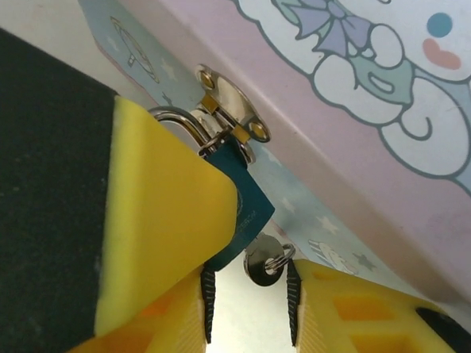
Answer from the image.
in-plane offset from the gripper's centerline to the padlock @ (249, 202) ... 0 inches to the left, then 1 inch up
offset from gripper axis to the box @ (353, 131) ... 1 inch to the right, then 2 inches up
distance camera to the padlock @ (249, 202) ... 3 inches
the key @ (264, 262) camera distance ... 4 inches
